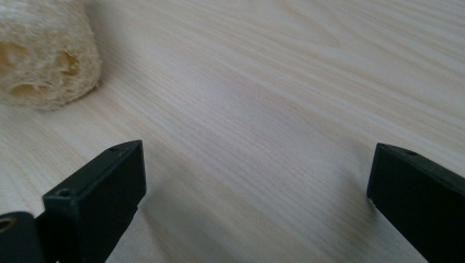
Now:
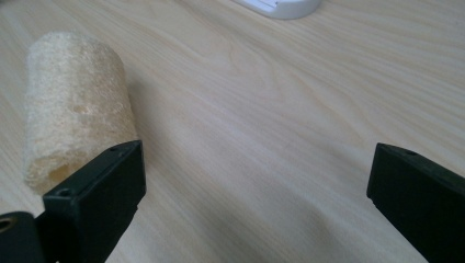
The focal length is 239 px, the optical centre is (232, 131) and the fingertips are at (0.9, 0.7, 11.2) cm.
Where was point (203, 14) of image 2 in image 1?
out of view
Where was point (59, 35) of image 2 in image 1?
out of view
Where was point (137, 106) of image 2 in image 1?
[96, 24]
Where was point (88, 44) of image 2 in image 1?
out of view
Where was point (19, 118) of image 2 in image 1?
out of view
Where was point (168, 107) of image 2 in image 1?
[130, 23]
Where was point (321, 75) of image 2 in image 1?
out of view
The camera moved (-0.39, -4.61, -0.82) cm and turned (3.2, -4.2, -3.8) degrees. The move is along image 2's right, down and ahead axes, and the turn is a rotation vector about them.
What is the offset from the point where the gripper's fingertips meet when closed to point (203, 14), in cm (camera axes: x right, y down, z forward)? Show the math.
Match in image 1: out of view, so can't triangulate
Depth by eye: about 21.4 cm
Right of the camera = (x - centre x) * depth / focal length = (203 - 232) * 21.4 / 239 = -2.6 cm
Down from the camera = (y - centre y) * depth / focal length = (14 - 131) * 21.4 / 239 = -10.5 cm
From the fingertips = (right, down, depth) - fingertips = (-2.6, -10.5, 21.4) - (0.9, 0.7, 11.2) = (-3.5, -11.2, 10.2) cm
Would the fingertips close on that exact spot? no
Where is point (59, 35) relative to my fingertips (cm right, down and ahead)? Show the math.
Match in image 1: out of view, so can't triangulate
Depth by eye: about 12.9 cm
Right of the camera = (x - centre x) * depth / focal length = (59 - 232) * 12.9 / 239 = -9.3 cm
Down from the camera = (y - centre y) * depth / focal length = (35 - 131) * 12.9 / 239 = -5.2 cm
From the fingertips = (right, down, depth) - fingertips = (-9.3, -5.2, 12.9) - (0.9, 0.7, 11.2) = (-10.2, -5.9, 1.7) cm
Would the fingertips close on that exact spot? no
